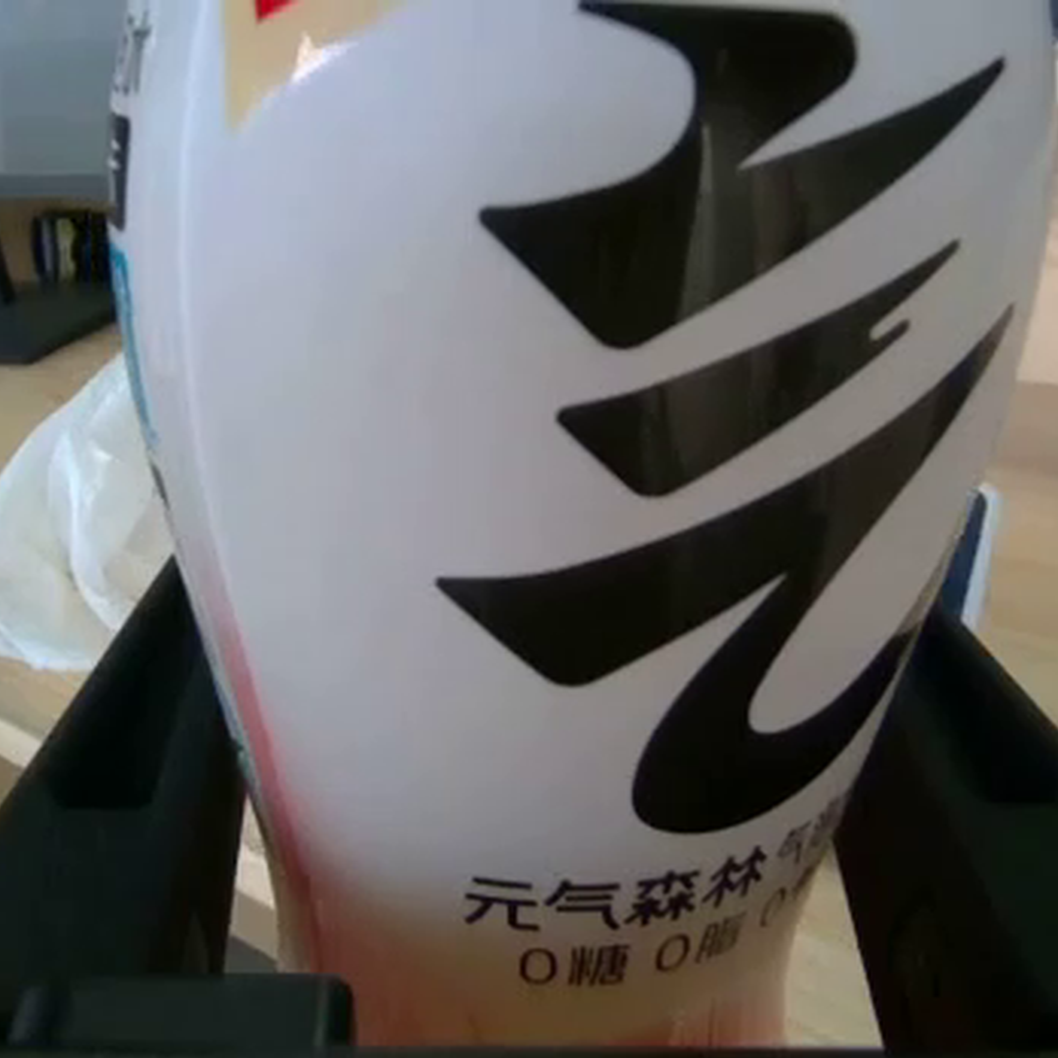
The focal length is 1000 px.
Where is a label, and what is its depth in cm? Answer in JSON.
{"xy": [639, 521], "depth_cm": 6.3}
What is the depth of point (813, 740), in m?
0.077
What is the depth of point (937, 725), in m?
0.089
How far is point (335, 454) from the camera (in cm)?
6.3
